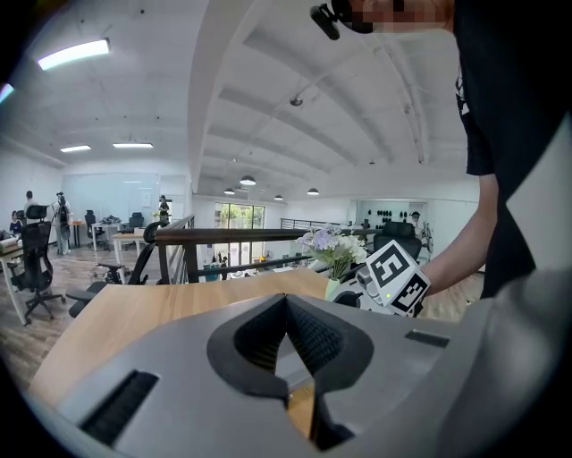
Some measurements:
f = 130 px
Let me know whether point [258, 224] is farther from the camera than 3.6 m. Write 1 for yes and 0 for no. 1
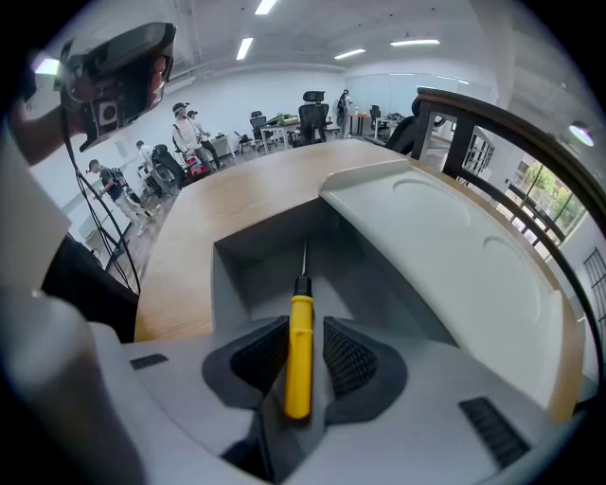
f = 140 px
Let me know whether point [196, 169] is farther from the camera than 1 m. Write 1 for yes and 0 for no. 1
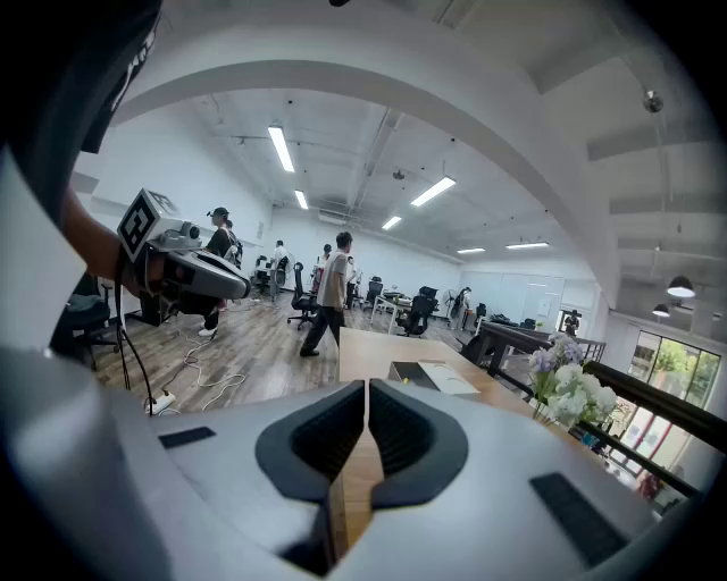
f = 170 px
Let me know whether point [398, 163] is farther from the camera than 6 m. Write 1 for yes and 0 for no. 0
